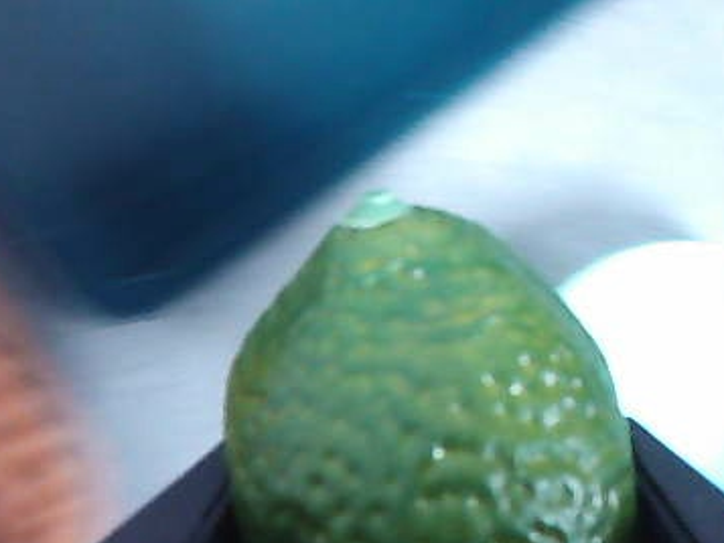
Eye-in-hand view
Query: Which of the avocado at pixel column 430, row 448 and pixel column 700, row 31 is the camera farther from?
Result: pixel column 700, row 31
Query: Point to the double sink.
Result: not in view
